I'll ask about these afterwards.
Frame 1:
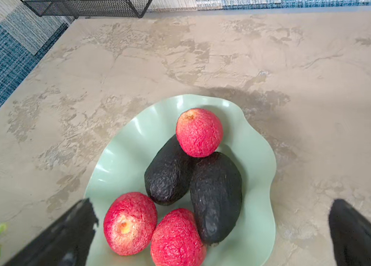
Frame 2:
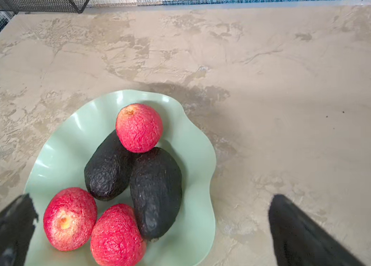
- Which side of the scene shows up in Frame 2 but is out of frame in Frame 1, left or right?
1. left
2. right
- 2.
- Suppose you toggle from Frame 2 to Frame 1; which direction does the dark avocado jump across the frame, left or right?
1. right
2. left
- 1.
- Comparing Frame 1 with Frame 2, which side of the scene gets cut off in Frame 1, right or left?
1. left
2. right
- 2.
